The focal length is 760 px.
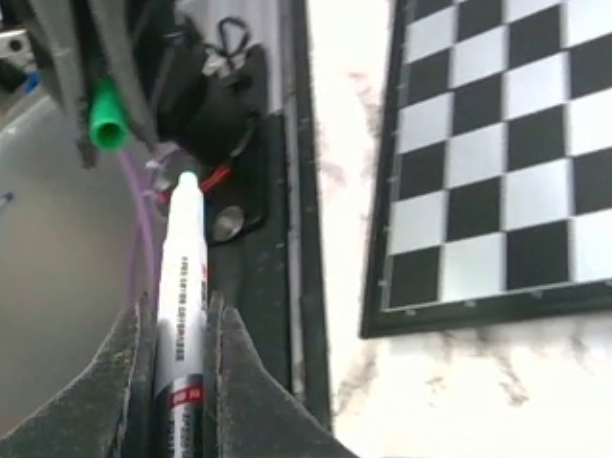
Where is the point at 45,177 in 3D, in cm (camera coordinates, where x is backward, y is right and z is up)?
(-87.6, -31.3, 6.2)

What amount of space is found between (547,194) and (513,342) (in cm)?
7.8

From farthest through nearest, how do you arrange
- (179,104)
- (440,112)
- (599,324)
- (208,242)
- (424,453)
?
(208,242), (179,104), (440,112), (424,453), (599,324)

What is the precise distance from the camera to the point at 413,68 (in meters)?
0.513

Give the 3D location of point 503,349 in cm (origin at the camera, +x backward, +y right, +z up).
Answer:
(-40.6, 10.2, -6.3)

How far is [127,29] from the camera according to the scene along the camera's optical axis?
0.251 m

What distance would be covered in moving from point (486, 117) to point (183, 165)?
31.4 centimetres

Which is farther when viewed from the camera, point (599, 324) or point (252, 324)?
point (252, 324)

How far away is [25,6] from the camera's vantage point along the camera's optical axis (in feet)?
0.903

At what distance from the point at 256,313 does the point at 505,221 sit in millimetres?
198

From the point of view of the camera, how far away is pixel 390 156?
1.606ft

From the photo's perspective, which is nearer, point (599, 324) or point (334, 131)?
point (599, 324)

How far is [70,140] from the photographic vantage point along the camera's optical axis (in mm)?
875

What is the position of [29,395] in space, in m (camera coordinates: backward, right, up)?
(-0.682, -0.258, -0.157)

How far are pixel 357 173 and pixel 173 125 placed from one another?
0.488 ft

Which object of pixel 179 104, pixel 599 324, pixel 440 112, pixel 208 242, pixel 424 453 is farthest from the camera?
pixel 208 242

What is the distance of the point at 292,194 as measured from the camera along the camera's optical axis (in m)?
0.577

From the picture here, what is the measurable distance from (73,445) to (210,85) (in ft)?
1.752

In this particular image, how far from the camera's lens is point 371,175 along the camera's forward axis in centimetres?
52.6

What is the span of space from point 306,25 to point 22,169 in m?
0.463

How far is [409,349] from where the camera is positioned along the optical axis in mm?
443

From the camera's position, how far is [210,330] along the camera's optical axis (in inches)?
5.11
